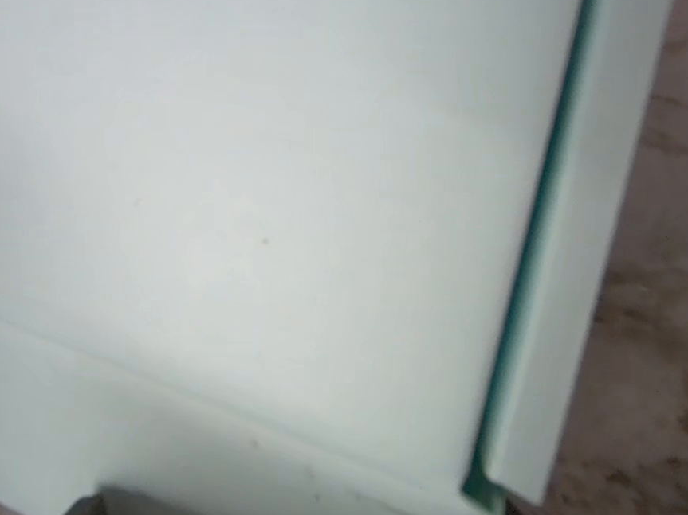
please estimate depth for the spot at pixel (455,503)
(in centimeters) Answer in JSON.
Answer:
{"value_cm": 7.4}
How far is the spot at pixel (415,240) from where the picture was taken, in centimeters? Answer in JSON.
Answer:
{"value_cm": 7.1}
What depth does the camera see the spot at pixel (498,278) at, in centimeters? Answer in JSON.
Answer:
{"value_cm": 6.9}
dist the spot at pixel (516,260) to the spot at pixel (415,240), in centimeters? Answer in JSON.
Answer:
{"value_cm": 1.2}
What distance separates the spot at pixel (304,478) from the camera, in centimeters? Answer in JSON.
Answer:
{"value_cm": 8.0}
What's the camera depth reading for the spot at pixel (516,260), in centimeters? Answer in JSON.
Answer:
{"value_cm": 6.9}
